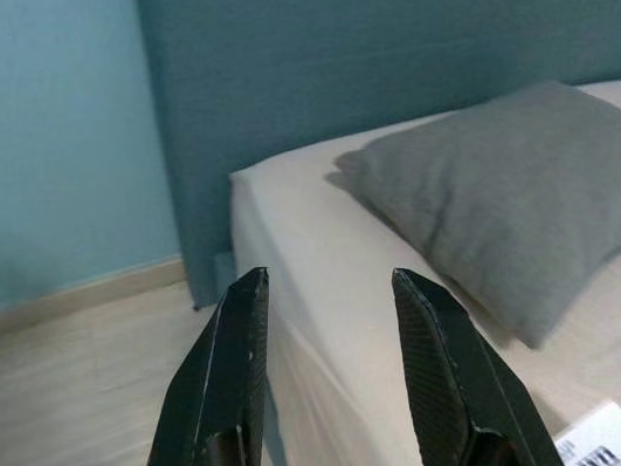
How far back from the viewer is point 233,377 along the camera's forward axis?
2.91 inches

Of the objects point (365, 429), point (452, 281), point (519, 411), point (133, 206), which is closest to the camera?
point (519, 411)

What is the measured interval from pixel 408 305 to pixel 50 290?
2.913 feet

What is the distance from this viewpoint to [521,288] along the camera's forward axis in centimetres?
41.3

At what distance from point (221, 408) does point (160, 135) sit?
0.628m

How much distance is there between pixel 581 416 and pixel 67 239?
0.735 m

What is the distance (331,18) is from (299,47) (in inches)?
1.85

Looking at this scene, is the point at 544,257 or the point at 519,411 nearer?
the point at 519,411

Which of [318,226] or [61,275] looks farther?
[61,275]

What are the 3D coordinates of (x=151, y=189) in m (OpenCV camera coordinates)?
(-0.258, -0.071, 0.757)

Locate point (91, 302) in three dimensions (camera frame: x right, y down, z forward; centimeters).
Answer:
(-41.4, 13.1, 88.2)

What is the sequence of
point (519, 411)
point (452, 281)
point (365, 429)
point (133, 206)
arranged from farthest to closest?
point (133, 206), point (452, 281), point (365, 429), point (519, 411)

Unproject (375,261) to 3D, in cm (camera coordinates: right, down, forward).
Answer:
(6.8, 3.0, 50.4)

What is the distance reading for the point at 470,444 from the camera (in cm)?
7.0

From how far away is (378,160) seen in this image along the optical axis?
1.685 ft

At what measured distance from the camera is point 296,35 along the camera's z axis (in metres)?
0.522

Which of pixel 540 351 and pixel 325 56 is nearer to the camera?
pixel 540 351

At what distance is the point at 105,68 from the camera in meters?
0.572

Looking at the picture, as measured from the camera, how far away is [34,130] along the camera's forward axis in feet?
1.963

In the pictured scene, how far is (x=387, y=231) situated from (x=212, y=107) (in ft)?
0.813

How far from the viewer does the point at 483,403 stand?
7.2cm

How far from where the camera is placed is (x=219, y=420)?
0.067 meters

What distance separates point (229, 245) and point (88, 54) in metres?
0.344
